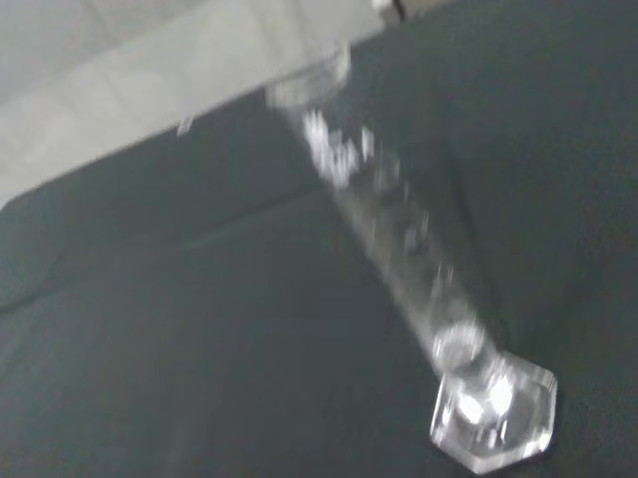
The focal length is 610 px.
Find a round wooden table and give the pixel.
no round wooden table in this image
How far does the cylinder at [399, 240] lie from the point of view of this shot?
about 8.6 inches
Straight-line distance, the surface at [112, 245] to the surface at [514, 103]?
about 16.9 inches
